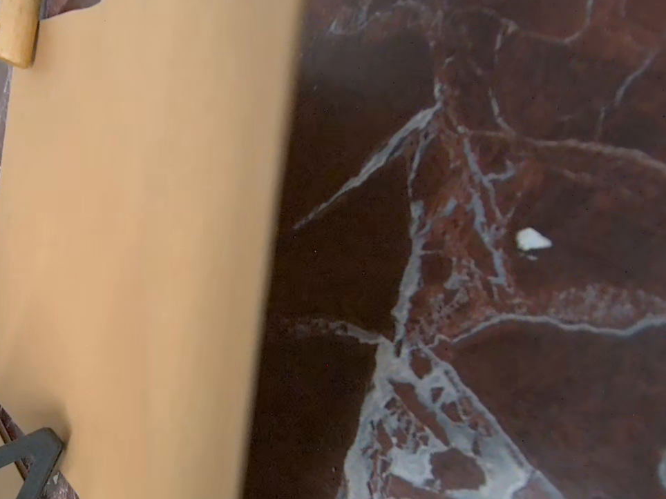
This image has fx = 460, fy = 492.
(1) How far is the point at <591, 183> from me, looking through this camera, in inches? Answer in a sentence.
Solution: The point at <591, 183> has a depth from the camera of 5.7 in.
(2) The point at <336, 83> is how far from the camera, in inches? Answer in a sentence.
Solution: From the lens, the point at <336, 83> is about 6.9 in away.
(3) Estimate depth: the point at <18, 259>. Give it in inches. Answer in a sentence.
Solution: Relative to the camera, the point at <18, 259> sits at a depth of 10.4 in.
(4) nearer the camera? the point at <613, 372> or the point at <307, 336>
Answer in a sentence.
Solution: For the point at <613, 372> versus the point at <307, 336>, closer to the camera is the point at <613, 372>.
(5) From the camera, how far is the point at <412, 286>, in inches? Answer in a sentence.
Solution: The point at <412, 286> lies at roughly 6.3 in from the camera.
(6) Tell me the distance between the point at <459, 317> and the point at <307, 336>. Give it in inches. Answer in a sentence.
Solution: Measured in 3D, the distance from the point at <459, 317> to the point at <307, 336> is 2.0 in.
(7) Estimate depth: the point at <459, 317>. Give it in inches. Answer in a sentence.
Solution: Looking through the camera, the point at <459, 317> is about 6.1 in away.
(8) distance the point at <336, 83> and the point at <18, 259>
Give it in inches. Answer in a sentence.
Solution: The point at <336, 83> and the point at <18, 259> are 9.0 in apart.
